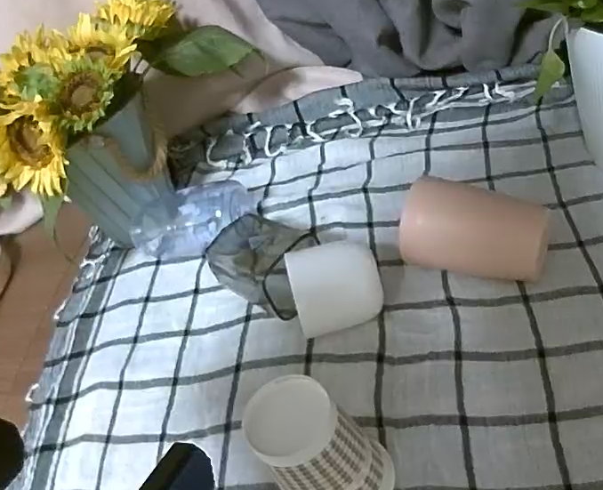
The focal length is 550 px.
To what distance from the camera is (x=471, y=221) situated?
38.9cm

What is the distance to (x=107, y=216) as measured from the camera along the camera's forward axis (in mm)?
593

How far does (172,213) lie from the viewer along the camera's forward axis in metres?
0.570

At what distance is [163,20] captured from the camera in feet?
1.764

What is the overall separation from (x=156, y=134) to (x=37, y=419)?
1.044ft

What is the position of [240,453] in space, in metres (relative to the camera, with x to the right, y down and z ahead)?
(-0.048, 0.149, 0.377)

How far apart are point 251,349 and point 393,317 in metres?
0.120

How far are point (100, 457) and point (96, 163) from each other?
28.6 centimetres

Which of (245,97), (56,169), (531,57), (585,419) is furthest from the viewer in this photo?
(245,97)

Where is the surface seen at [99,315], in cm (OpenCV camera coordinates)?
(-22.1, 7.0, 56.1)

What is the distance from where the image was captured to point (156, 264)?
589 mm

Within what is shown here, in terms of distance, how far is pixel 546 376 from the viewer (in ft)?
1.094

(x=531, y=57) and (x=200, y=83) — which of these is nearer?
(x=531, y=57)

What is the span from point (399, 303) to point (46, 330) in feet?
1.365

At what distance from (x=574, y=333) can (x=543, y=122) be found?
0.287m

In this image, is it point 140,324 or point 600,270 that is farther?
point 140,324

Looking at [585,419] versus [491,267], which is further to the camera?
[491,267]

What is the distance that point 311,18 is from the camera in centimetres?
64.0

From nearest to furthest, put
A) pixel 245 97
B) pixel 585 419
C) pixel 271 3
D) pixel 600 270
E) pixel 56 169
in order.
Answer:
pixel 585 419 → pixel 600 270 → pixel 56 169 → pixel 271 3 → pixel 245 97

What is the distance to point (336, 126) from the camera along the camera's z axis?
2.149 ft

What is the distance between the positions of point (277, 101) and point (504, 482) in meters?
0.539

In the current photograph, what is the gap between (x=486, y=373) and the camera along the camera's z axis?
1.160 feet

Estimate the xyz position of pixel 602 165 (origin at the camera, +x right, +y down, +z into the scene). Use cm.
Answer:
(28.0, -8.1, 45.8)
